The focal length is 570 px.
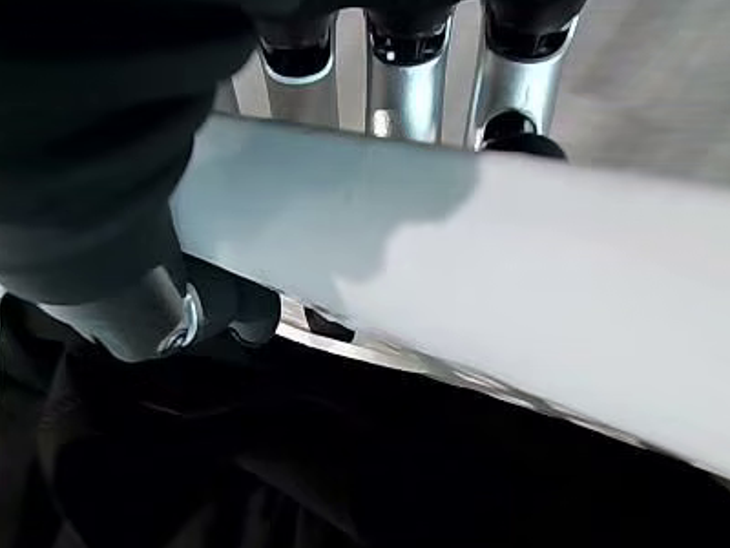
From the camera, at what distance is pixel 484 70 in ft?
0.411

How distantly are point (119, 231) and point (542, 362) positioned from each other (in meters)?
0.054

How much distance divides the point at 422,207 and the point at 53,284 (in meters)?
0.048

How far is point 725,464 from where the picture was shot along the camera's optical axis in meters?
0.067

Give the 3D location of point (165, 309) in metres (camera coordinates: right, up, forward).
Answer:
(-0.034, -0.006, 0.095)

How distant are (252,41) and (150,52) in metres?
0.012

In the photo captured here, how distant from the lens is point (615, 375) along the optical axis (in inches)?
2.63

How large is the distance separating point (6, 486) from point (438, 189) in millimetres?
178

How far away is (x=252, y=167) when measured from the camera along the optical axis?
3.34 inches

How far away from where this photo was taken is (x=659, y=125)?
69.0cm

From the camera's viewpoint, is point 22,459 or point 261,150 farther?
point 22,459

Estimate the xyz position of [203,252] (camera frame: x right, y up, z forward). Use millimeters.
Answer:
(-27, 4, 96)

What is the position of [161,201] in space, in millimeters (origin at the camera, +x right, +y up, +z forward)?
(-26, 9, 71)

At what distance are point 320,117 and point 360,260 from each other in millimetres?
64

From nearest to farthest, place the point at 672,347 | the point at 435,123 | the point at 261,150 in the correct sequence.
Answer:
the point at 672,347
the point at 261,150
the point at 435,123

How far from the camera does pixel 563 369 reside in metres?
0.070

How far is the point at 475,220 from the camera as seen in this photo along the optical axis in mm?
70

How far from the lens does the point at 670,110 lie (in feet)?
2.256

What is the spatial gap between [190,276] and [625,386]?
0.231ft

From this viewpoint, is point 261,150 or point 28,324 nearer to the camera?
point 261,150

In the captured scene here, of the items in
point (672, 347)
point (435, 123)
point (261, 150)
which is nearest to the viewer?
point (672, 347)

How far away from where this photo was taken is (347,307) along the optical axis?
86mm
